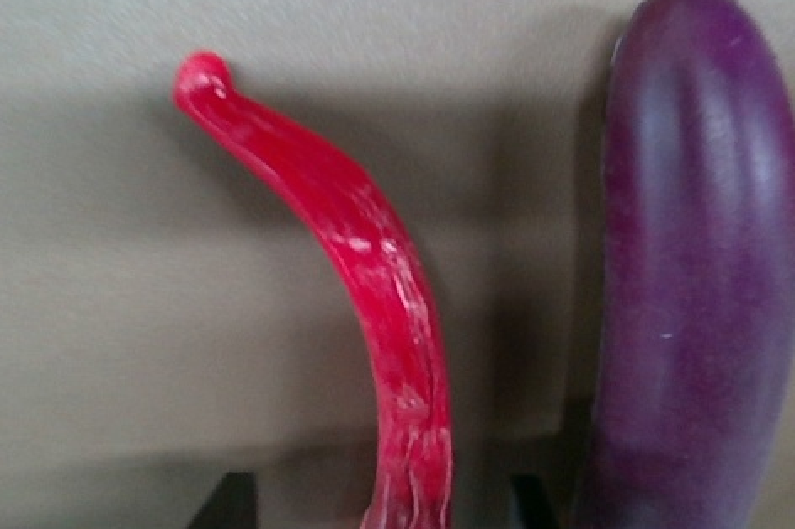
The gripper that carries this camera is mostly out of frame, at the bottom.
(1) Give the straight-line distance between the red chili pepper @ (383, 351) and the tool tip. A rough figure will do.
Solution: 5 cm
